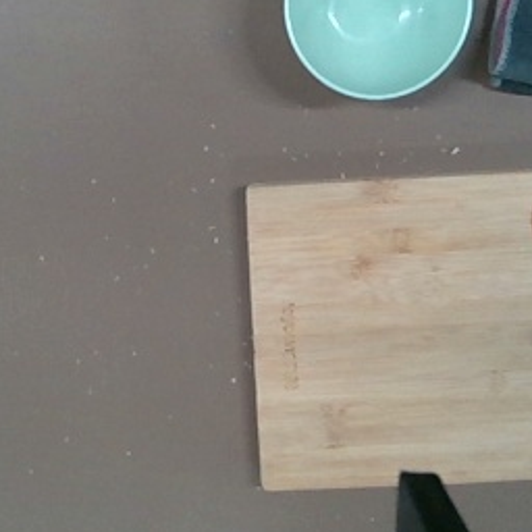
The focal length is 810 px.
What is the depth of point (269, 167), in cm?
58.5
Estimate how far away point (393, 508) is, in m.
0.630
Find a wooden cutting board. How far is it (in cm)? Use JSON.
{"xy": [408, 294], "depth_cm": 58.4}
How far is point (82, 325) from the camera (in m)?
0.611
